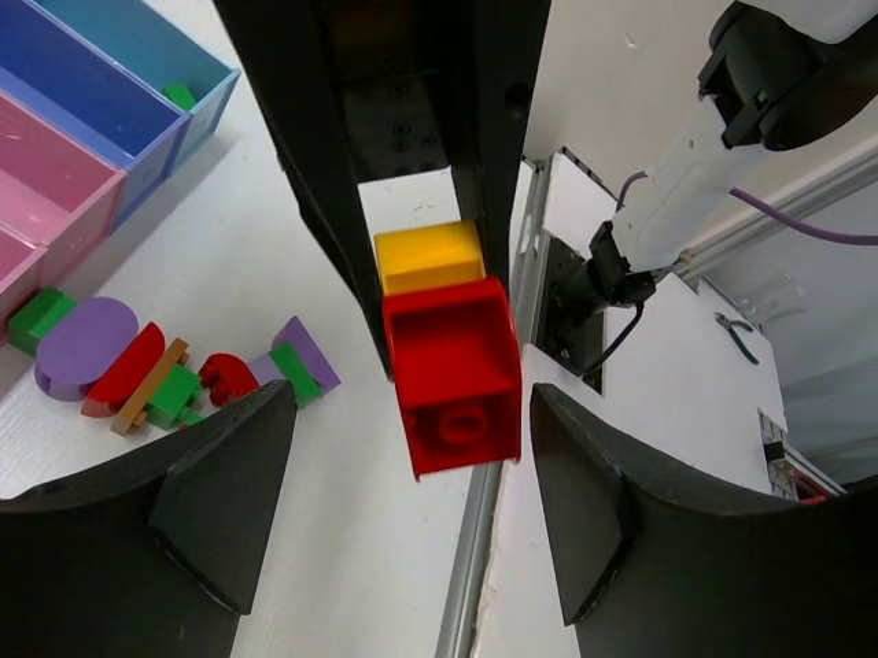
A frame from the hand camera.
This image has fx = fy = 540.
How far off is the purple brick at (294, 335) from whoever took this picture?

It's 0.410 metres away.

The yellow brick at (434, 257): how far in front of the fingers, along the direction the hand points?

About 0.038 metres, forward only.

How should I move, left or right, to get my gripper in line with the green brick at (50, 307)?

Easy: left.

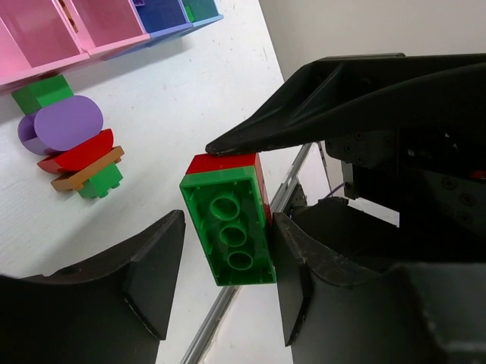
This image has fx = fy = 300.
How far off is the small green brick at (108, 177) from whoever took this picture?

It's 0.283 metres away.

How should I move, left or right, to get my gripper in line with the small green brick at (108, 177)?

Easy: left.

